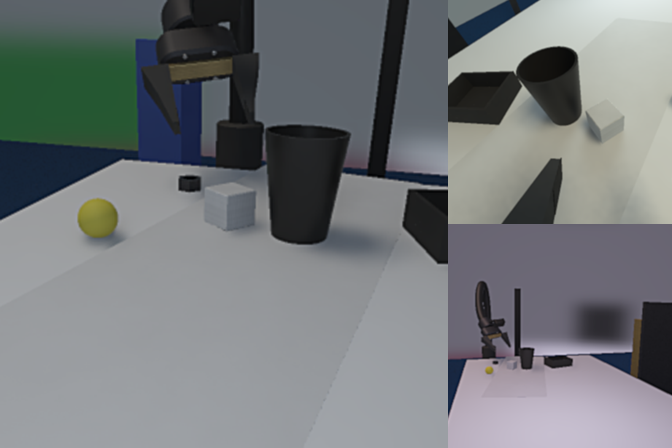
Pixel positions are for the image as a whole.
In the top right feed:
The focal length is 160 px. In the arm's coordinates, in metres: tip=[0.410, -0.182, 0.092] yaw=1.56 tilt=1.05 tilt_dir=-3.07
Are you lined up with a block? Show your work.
Block: pixel (605, 120)
Where the gripper would land, going straight down: (617, 197)
Error right in the image ≈ -0.006 m
Error up in the image ≈ 0.069 m
Image right, in the arm's axes = (cos(yaw), sin(yaw)) = (cos(1.56), sin(1.56)) = (0.011, 1.000)
Image up, in the arm's axes = (-sin(yaw), cos(yaw)) = (-1.000, 0.011)
Move = error right × image right + error up × image up = -0.006 × (0.011, 1.000) + 0.069 × (-1.000, 0.011) = (-0.069, -0.005) m
Target = tip + move = (0.410, -0.182) + (-0.069, -0.005) = (0.341, -0.187) m
Distance to move = √((-0.069)² + (-0.005)²) = 0.069 m
Lined up (within 0.02 m)? 0.069 ≥ 0.02, so no
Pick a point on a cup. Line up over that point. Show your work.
Cup: pixel (557, 91)
Where the gripper would land, going straight down: (617, 197)
Error right in the image ≈ -0.053 m
Error up in the image ≈ 0.081 m
Image right, in the arm's axes = (cos(yaw), sin(yaw)) = (cos(1.56), sin(1.56)) = (0.011, 1.000)
Image up, in the arm's axes = (-sin(yaw), cos(yaw)) = (-1.000, 0.011)
Move = error right × image right + error up × image up = -0.053 × (0.011, 1.000) + 0.081 × (-1.000, 0.011) = (-0.082, -0.052) m
Target = tip + move = (0.410, -0.182) + (-0.082, -0.052) = (0.328, -0.234) m
Distance to move = √((-0.082)² + (-0.052)²) = 0.097 m
Already lined up (within 0.02 m)? 0.097 ≥ 0.02, so no
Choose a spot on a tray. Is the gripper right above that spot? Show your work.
Tray: pixel (476, 96)
Where the gripper would land, going straight down: (617, 197)
Error right in the image ≈ -0.245 m
Error up in the image ≈ 0.165 m
Image right, in the arm's axes = (cos(yaw), sin(yaw)) = (cos(1.56), sin(1.56)) = (0.011, 1.000)
Image up, in the arm's axes = (-sin(yaw), cos(yaw)) = (-1.000, 0.011)
Move = error right × image right + error up × image up = -0.245 × (0.011, 1.000) + 0.165 × (-1.000, 0.011) = (-0.168, -0.243) m
Target = tip + move = (0.410, -0.182) + (-0.168, -0.243) = (0.242, -0.425) m
Distance to move = √((-0.168)² + (-0.243)²) = 0.295 m
Lined up (within 0.02 m)? 0.295 ≥ 0.02, so no
